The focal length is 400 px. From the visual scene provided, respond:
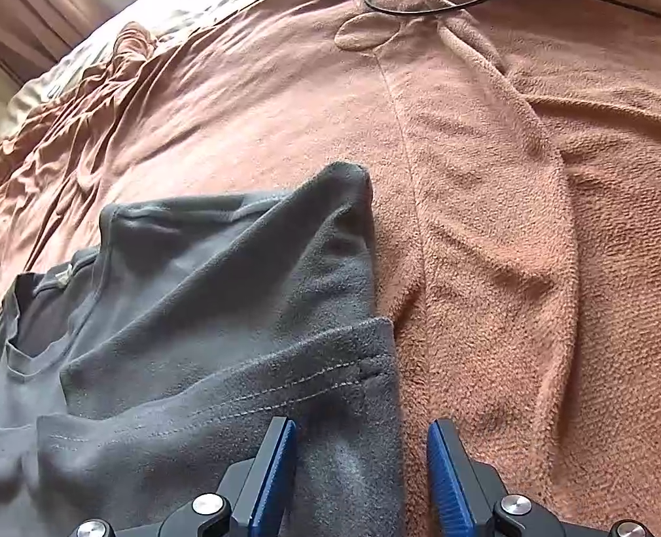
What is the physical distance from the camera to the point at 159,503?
0.430 feet

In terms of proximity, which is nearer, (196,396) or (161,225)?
(196,396)

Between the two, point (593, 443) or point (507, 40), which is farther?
point (507, 40)

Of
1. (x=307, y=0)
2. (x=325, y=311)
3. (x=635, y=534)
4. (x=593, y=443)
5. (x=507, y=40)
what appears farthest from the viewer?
(x=307, y=0)

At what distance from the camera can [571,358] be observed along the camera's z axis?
12.1 centimetres

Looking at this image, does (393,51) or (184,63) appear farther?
(184,63)

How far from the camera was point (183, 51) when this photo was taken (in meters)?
0.385

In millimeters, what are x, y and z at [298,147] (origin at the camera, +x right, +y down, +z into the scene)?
(-20, -71, 237)

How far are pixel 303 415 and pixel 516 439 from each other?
0.069 m

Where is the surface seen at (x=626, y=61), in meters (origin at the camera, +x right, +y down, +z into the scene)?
(0.164, -0.128, 0.174)

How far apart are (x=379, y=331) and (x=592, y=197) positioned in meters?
0.110

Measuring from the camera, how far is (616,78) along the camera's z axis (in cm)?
17.2

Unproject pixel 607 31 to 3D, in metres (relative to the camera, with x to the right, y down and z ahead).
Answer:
(0.166, -0.158, 0.189)

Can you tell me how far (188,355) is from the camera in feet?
0.550

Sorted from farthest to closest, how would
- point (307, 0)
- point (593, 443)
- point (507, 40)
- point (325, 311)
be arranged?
1. point (307, 0)
2. point (507, 40)
3. point (325, 311)
4. point (593, 443)

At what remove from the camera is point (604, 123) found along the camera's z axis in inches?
6.46

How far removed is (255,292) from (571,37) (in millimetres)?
235

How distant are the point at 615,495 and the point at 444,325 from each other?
86 millimetres

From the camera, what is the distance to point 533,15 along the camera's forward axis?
217 millimetres

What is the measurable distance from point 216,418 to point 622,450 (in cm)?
13.7

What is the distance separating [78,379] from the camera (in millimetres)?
185

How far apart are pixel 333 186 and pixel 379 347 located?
2.97 inches

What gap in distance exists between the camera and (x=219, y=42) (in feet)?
1.196
